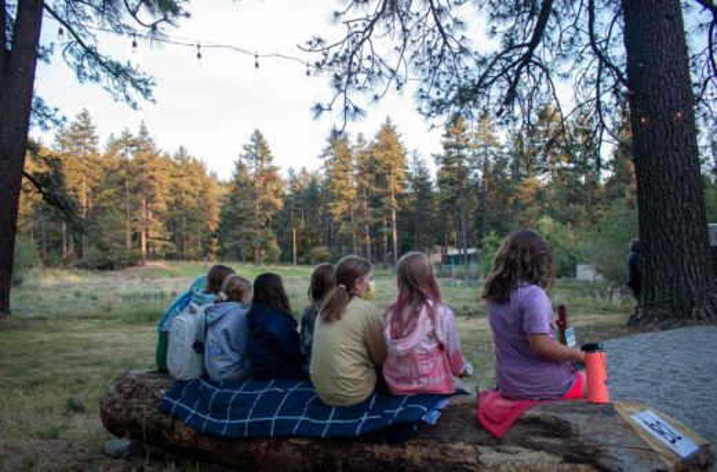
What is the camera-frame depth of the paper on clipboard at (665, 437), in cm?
286.0
